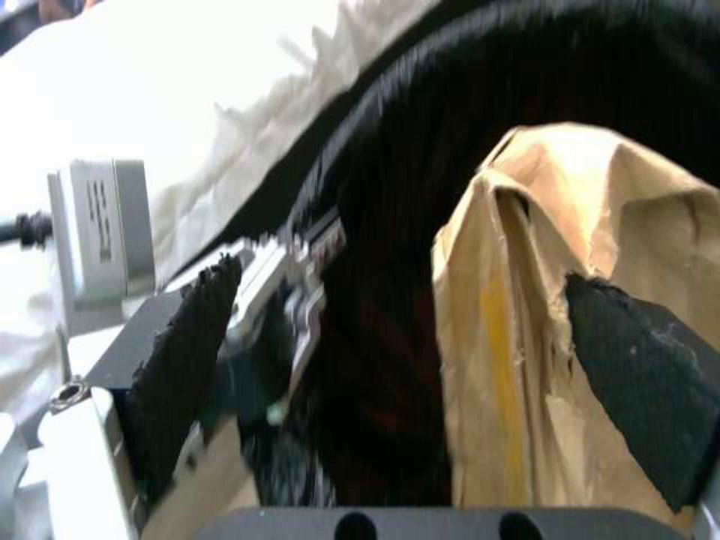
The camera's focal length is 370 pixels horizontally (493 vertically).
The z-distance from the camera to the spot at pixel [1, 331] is 399 millimeters.
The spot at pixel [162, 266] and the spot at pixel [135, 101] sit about 157 millimeters from each other.
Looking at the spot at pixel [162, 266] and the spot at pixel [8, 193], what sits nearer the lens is the spot at pixel [8, 193].
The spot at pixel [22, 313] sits 406 millimeters from the camera.
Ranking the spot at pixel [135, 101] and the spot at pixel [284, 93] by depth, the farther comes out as the spot at pixel [284, 93].
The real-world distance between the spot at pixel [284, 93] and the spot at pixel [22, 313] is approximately 378 millimeters.
